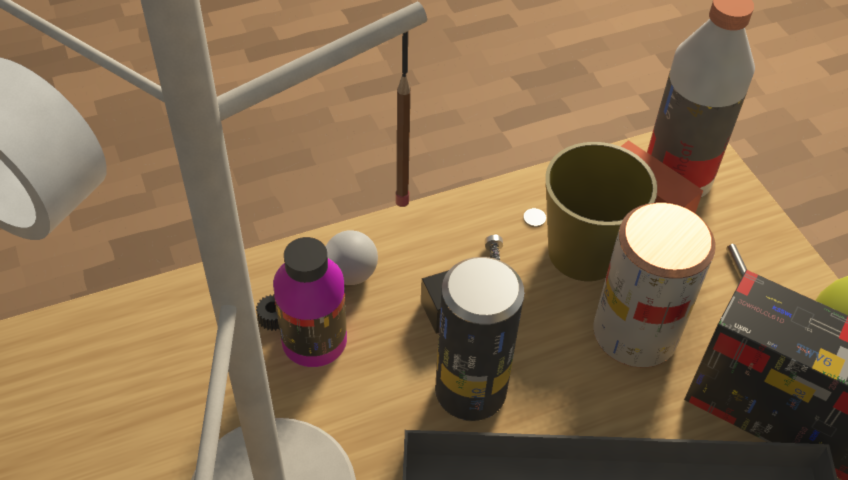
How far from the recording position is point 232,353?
1.765 ft

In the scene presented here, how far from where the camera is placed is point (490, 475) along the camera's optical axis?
2.342 feet

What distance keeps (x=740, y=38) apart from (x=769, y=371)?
0.253 m

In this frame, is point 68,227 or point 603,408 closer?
point 603,408

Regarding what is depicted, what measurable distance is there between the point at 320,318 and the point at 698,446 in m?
0.276

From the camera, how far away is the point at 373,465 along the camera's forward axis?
72.0 centimetres

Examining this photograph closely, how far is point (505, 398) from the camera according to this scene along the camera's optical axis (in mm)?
747

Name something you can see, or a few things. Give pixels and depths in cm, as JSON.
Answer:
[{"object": "coin", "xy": [534, 217], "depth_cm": 86.3}, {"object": "cup", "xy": [595, 196], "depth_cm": 83.5}]

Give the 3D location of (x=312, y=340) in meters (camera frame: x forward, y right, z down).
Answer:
(0.740, -0.081, 0.073)

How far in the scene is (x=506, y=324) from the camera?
0.649m

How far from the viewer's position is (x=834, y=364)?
26.08 inches

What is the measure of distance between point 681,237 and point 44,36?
1737 millimetres

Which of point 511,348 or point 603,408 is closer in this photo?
point 511,348

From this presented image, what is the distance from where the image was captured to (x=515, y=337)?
0.679m

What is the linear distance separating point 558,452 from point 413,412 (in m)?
0.109

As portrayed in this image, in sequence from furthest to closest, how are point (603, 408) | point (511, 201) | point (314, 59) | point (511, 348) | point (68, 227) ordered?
1. point (68, 227)
2. point (511, 201)
3. point (603, 408)
4. point (511, 348)
5. point (314, 59)

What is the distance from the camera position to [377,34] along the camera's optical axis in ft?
1.417

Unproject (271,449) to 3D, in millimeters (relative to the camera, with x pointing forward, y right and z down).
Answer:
(628, -94, 129)
